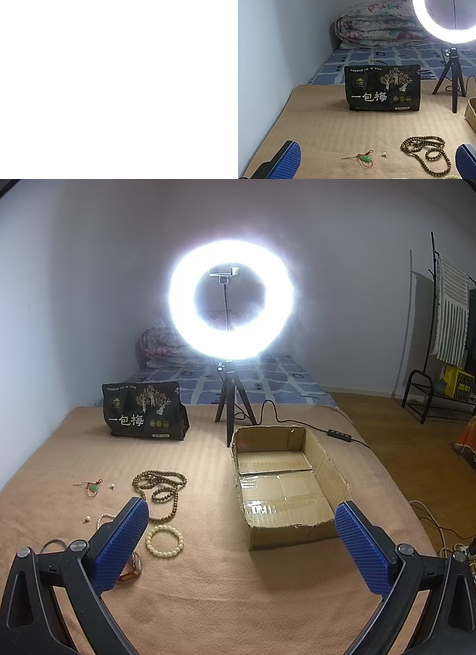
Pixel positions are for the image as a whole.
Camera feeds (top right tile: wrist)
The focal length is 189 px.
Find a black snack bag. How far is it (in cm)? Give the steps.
Pixel: (383, 88)
Edge pixels: (345, 88), (420, 88)
Size in pixels = 420 - 345 = 75 px
Actual size ≈ 23.6 cm
Depth = focal length × actual size / size in pixels = 189 × 23.6 / 75 = 59.5 cm
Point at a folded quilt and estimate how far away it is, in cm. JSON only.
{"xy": [375, 25], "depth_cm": 125.9}
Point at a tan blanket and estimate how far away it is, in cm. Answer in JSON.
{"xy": [320, 136], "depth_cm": 50.6}
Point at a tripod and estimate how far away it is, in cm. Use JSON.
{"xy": [455, 72], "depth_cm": 57.0}
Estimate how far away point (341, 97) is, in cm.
70.1
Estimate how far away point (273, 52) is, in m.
0.59
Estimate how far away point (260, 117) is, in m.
0.50
